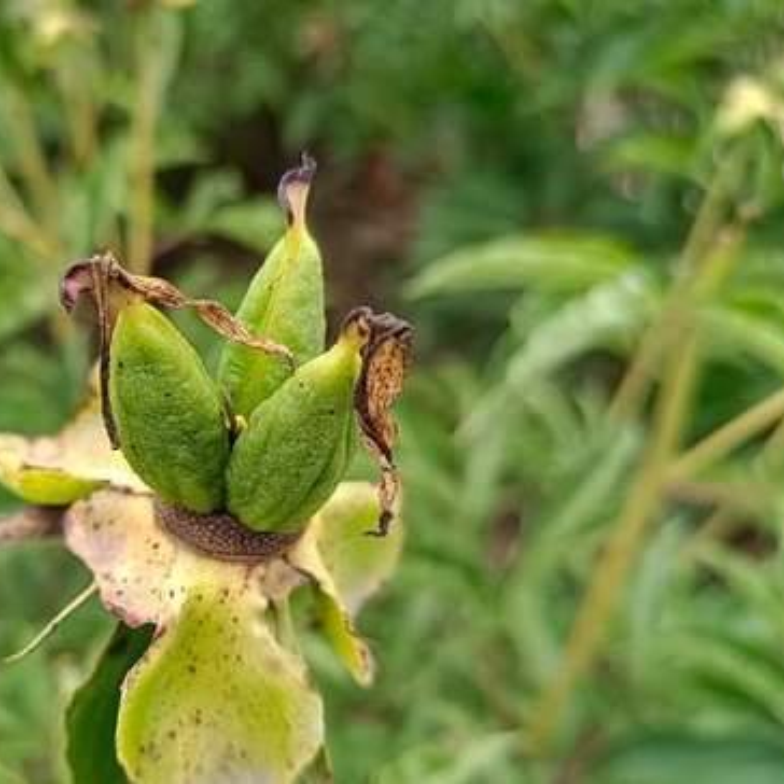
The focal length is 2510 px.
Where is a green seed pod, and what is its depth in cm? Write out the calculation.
Position in the image: (278, 302)
Endpoints: (248, 414), (313, 162)
Size in the image = sqrt((313 - 248)**2 + (414 - 162)**2) = 260 px
Real size ~ 3.0 cm
Distance = focal length * real size / size in the image = 2510 * 3.0 / 260 = 29.0 cm
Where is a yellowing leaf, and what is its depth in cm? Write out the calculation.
Position in the image: (151, 561)
Endpoints: (65, 530), (283, 589)
Size in the image = sqrt((283 - 65)**2 + (589 - 530)**2) = 226 px
Real size ~ 2.7 cm
Distance = focal length * real size / size in the image = 2510 * 2.7 / 226 = 30.0 cm
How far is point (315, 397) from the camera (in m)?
0.28
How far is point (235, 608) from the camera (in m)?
0.29
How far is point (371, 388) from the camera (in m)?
0.28
